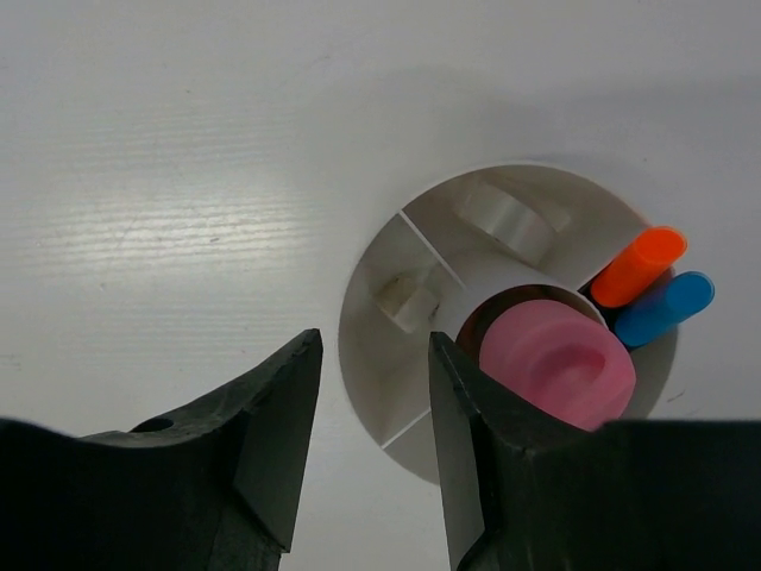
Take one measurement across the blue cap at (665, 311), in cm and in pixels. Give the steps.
Actual size ≈ 1.6 cm
Opposite edges: (652, 290), (674, 325)
Apparent size = sqrt((674 - 652)^2 + (325 - 290)^2) = 41 px
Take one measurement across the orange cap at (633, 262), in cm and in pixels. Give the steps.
Actual size ≈ 1.7 cm
Opposite edges: (623, 251), (652, 282)
Apparent size = sqrt((652 - 623)^2 + (282 - 251)^2) = 42 px
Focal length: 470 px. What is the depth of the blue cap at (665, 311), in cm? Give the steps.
Distance from the camera = focal length * actual size / apparent size = 470 * 1.6 / 41 = 18.3 cm
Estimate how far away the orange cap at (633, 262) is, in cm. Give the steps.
Distance from the camera = focal length * actual size / apparent size = 470 * 1.7 / 42 = 19.0 cm
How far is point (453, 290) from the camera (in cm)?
18.7
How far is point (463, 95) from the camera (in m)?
0.266
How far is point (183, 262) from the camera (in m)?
0.276
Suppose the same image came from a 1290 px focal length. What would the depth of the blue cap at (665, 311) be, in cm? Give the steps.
Distance from the camera = focal length * actual size / apparent size = 1290 * 1.6 / 41 = 50.3 cm
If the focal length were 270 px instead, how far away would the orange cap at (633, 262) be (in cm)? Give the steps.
Distance from the camera = focal length * actual size / apparent size = 270 * 1.7 / 42 = 10.9 cm
